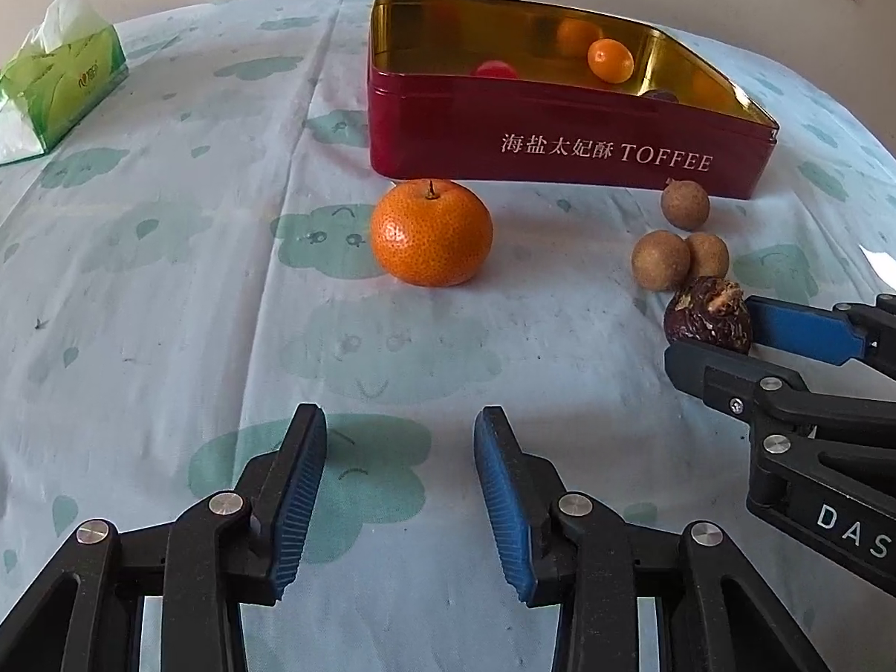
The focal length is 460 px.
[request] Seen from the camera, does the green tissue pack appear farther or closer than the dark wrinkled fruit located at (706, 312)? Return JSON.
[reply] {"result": "farther"}
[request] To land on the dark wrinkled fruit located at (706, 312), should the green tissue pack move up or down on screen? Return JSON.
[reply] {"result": "down"}
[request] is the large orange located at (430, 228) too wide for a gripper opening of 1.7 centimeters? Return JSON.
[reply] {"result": true}
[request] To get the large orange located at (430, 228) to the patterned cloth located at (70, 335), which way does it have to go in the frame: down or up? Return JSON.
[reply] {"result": "down"}
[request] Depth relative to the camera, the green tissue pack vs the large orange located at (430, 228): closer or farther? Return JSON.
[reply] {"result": "farther"}
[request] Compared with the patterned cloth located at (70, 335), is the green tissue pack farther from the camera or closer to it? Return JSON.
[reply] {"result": "farther"}
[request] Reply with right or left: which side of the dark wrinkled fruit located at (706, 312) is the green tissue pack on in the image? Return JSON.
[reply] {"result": "left"}
